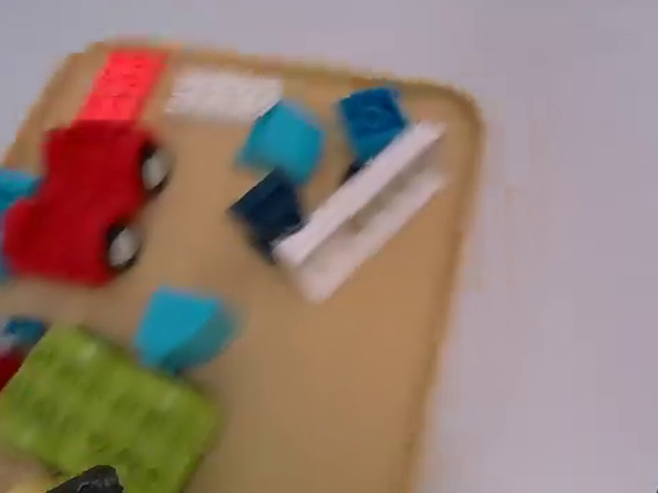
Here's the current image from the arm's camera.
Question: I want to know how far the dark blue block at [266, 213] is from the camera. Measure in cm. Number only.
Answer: 26.2

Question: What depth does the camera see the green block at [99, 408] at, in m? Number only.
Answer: 0.237

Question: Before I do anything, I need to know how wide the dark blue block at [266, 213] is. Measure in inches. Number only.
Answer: 1.3

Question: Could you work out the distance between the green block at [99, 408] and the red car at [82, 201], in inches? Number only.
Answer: 4.4

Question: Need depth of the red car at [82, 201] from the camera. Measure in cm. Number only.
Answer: 27.9

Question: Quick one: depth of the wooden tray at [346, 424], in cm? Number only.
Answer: 25.3

